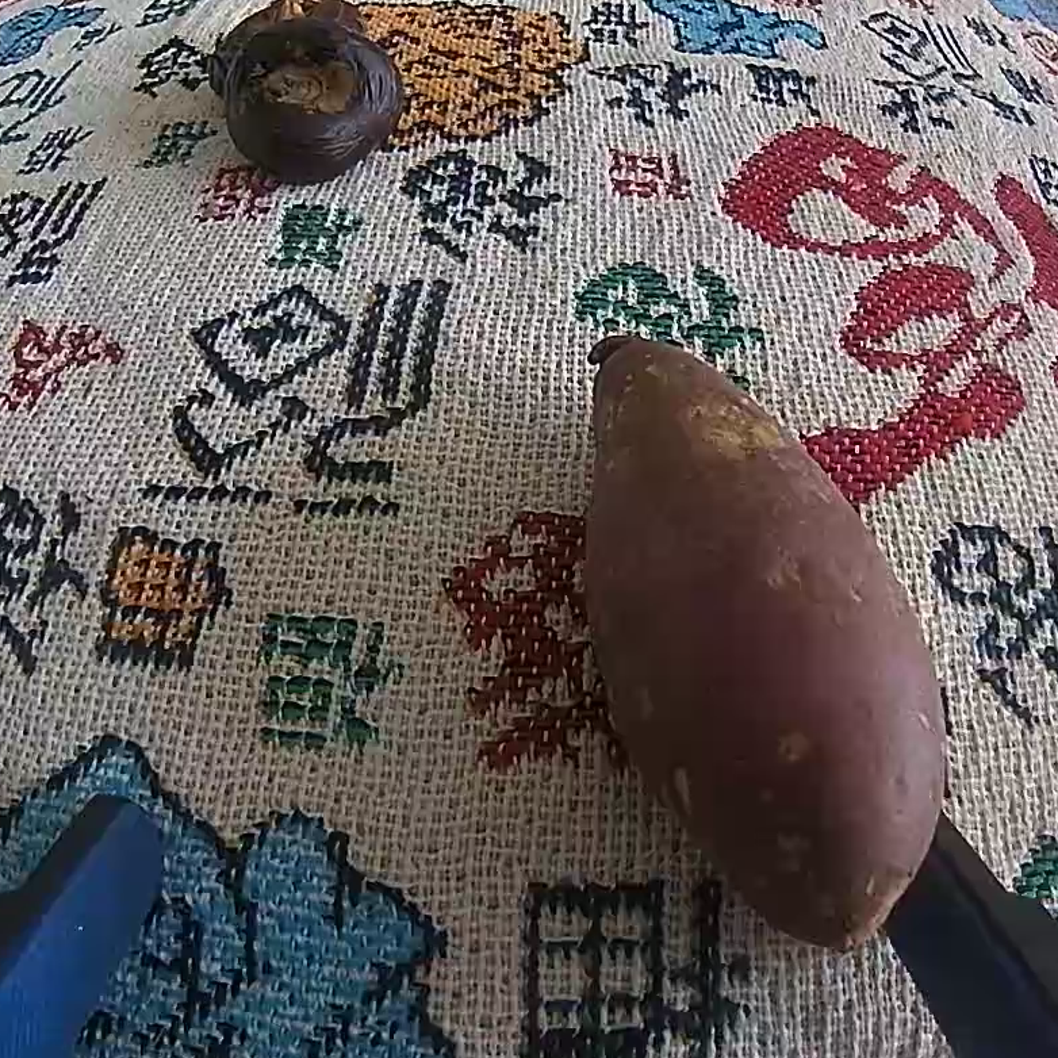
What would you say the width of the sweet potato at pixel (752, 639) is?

3.8 centimetres

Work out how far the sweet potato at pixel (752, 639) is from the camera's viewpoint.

8.6 centimetres

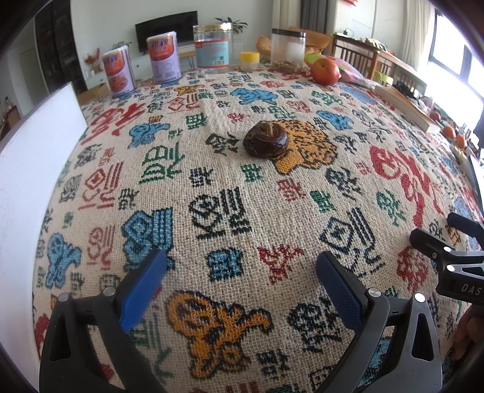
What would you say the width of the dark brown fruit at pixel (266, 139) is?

4.0 centimetres

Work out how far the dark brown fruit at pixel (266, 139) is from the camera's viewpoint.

15.3 centimetres

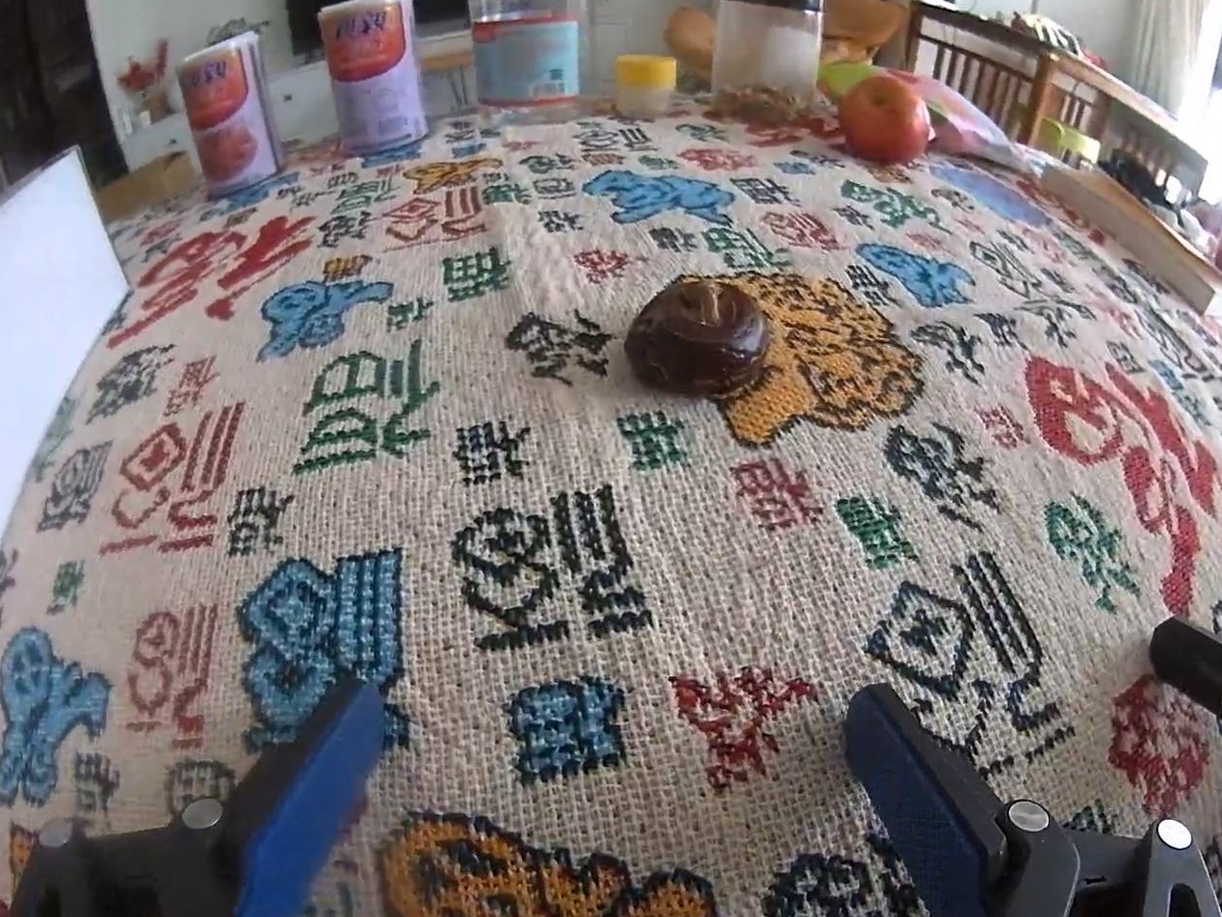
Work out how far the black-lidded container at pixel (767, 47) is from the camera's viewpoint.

32.5 centimetres

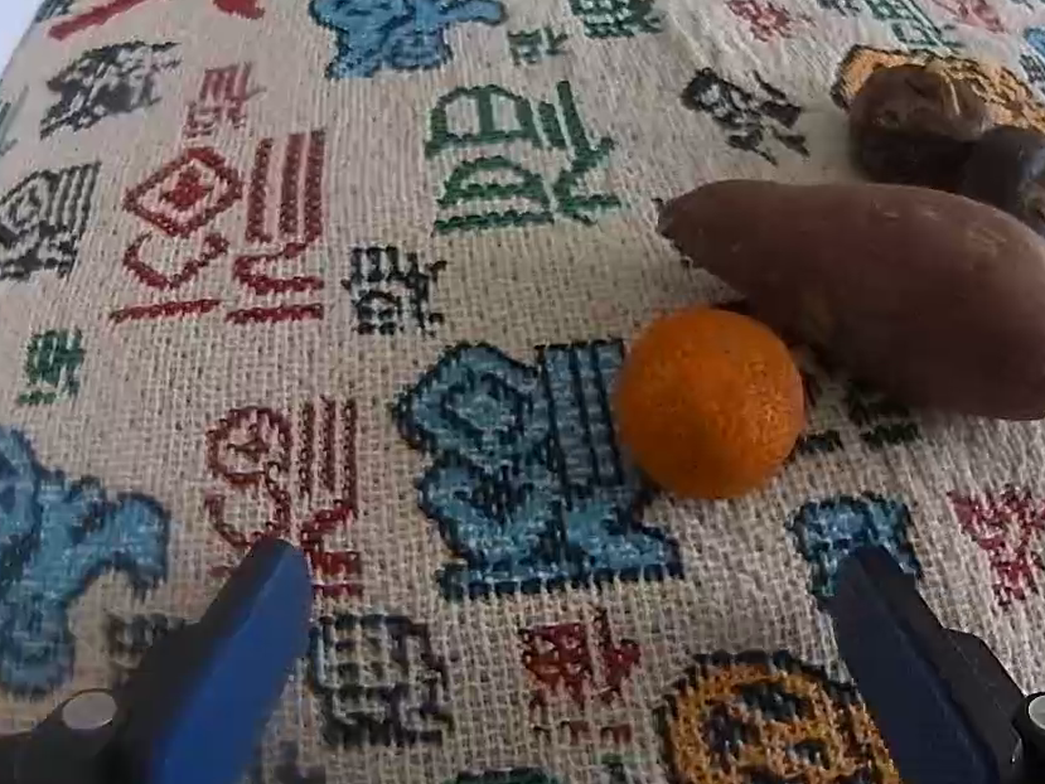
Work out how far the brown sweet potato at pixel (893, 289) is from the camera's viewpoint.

12.8 centimetres

